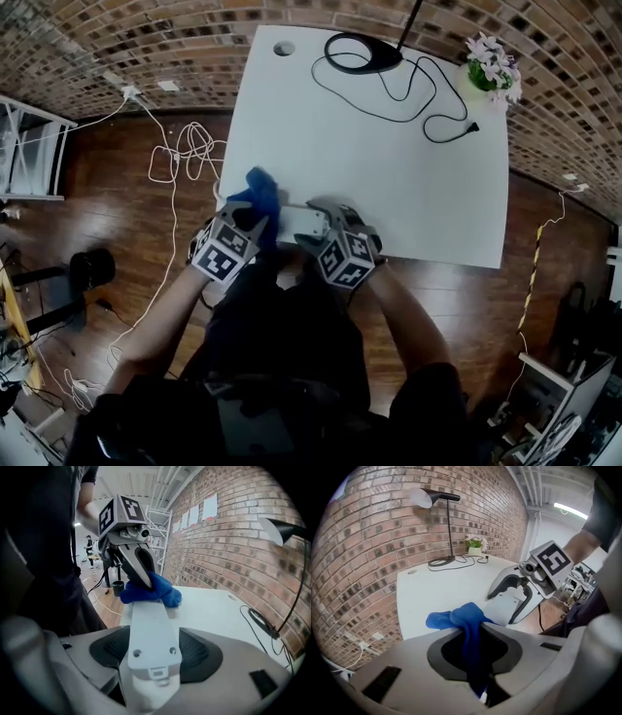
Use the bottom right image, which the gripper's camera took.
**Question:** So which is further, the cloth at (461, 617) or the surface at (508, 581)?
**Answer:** the surface at (508, 581)

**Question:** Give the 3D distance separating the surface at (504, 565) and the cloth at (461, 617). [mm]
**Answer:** 504 mm

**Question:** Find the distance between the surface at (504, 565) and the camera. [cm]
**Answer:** 48.9 cm

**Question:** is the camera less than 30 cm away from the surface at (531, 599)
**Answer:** yep

